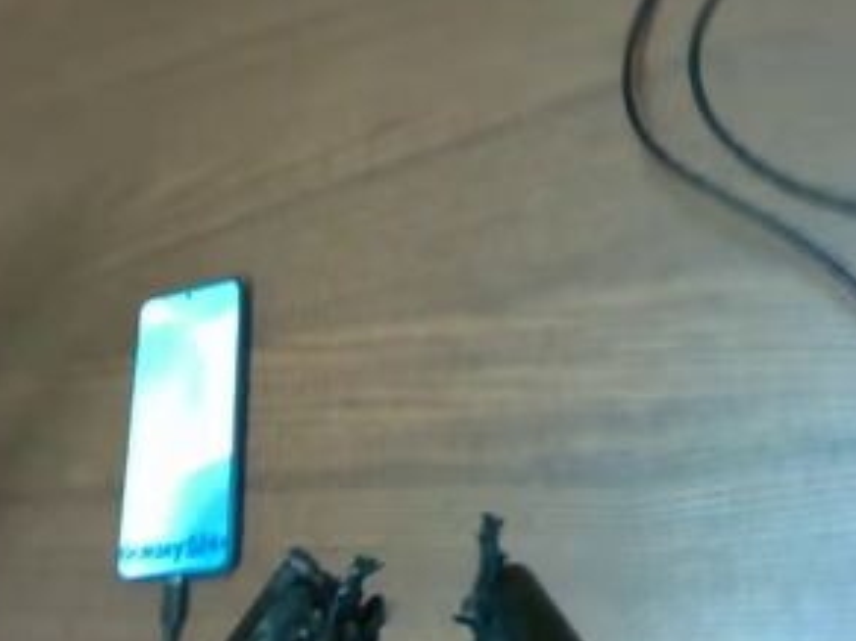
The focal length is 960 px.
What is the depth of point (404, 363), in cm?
47.6
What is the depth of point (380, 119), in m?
0.542
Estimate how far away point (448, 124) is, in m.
0.519
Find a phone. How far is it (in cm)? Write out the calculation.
Location: (180, 495)
Edges: (177, 574), (189, 289)
Size in pixels = √((189 − 177)² + (574 − 289)²) = 285 px
Actual size ≈ 15.6 cm
Depth = focal length × actual size / size in pixels = 960 × 15.6 / 285 = 52.5 cm
